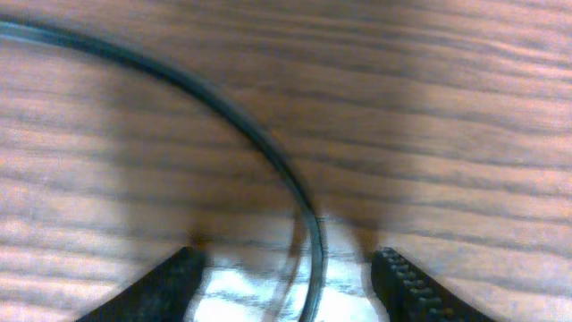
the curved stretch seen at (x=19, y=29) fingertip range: 0.104 meters
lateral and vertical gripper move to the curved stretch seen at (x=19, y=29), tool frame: 0.074 meters left, 0.070 meters up
